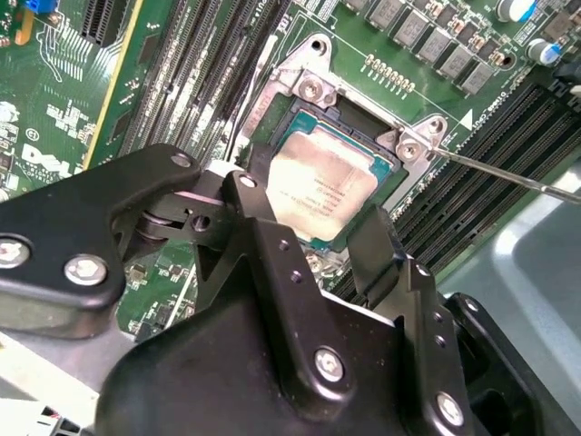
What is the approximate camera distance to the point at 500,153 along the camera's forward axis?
144mm

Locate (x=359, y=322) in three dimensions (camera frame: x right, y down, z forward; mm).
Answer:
(17, 25, 85)

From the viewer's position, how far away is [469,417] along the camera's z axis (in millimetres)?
67

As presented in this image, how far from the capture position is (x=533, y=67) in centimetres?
13.0

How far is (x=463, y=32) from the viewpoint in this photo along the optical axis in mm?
124

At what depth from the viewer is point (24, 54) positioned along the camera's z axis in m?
0.129

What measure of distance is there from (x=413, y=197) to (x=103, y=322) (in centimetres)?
13.5

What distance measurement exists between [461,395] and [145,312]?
0.178 meters

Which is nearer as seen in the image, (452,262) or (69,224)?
(69,224)

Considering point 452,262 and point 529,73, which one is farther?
point 452,262

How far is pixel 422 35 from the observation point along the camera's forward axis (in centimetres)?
12.0

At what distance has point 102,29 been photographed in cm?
11.6

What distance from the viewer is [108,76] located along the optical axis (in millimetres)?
134

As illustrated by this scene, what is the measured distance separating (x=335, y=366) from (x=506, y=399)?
0.185ft

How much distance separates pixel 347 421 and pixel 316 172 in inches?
3.93

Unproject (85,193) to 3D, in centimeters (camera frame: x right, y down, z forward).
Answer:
(-4.2, -0.5, 7.5)

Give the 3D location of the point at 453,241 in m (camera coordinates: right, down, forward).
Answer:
(0.079, 0.012, 0.172)

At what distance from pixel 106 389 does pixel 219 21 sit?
115 mm

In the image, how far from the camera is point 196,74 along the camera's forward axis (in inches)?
5.15

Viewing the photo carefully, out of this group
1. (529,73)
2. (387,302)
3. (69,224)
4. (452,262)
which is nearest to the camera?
(69,224)

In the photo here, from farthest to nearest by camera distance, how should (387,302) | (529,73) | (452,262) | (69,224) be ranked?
(452,262) → (529,73) → (387,302) → (69,224)

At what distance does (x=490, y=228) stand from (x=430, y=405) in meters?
0.128

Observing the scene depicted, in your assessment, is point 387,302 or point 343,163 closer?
point 387,302
